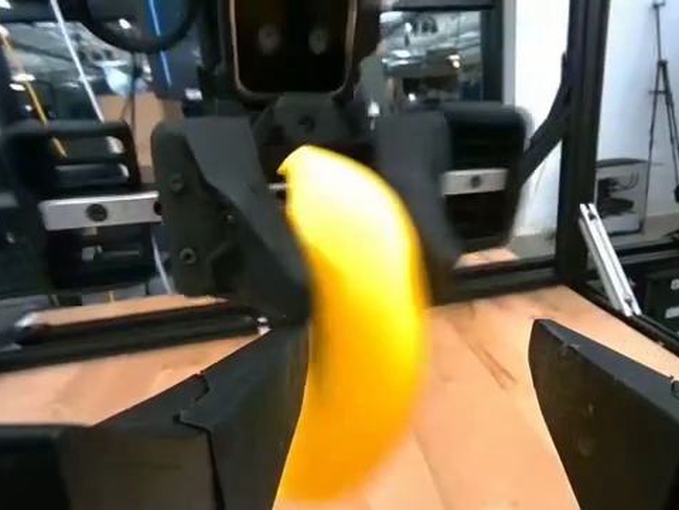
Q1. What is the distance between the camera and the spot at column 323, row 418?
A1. 4.1 inches, roughly.

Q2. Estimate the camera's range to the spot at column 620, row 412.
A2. Estimated at 2.7 inches.

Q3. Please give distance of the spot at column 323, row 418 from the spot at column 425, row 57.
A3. Around 138.5 inches, point to point.

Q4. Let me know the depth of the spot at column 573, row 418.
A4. It's about 3.2 inches away.

